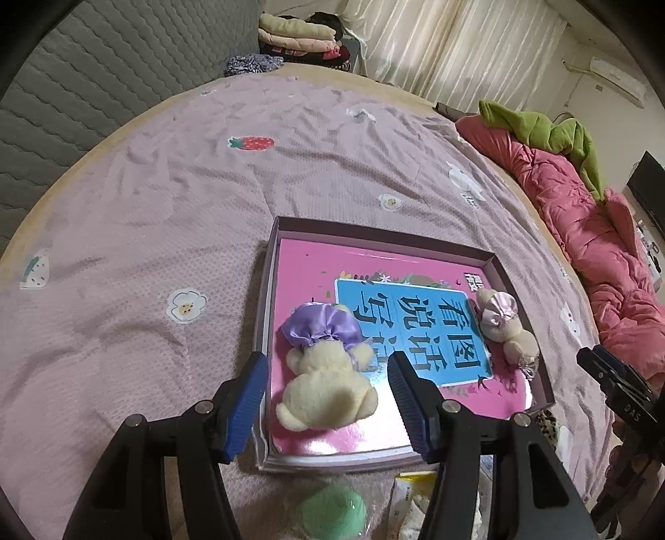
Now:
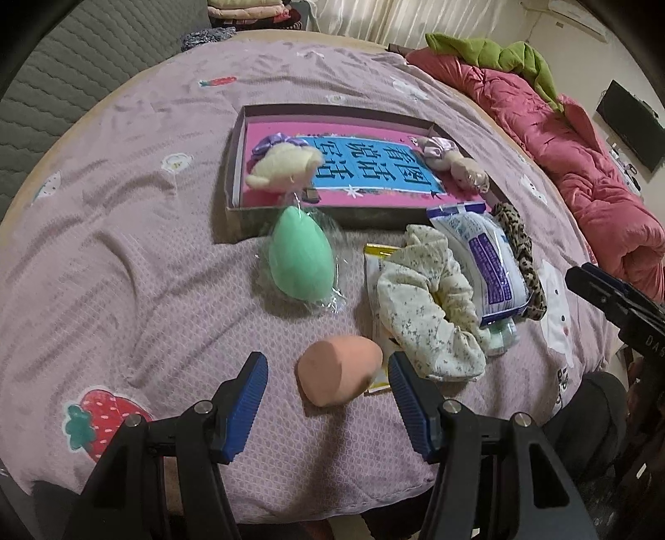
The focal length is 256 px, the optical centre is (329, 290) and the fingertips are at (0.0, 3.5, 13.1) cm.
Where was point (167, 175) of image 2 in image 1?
[173, 326]
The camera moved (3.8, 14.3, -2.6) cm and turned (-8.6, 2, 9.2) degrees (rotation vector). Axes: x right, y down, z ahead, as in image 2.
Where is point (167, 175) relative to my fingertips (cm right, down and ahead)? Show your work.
Match in image 1: (173, 326)
Lens distortion: too large to triangulate
Depth ≈ 20.6 cm
Right of the camera ≈ -16.9 cm
Down from the camera ≈ -12.0 cm
From the fingertips = (right, down, depth) − fingertips = (-16.9, -12.0, 20.6) − (0.0, 3.5, 13.1) = (-16.9, -15.5, 7.5) cm
Would closing now pinch that exact spot? no
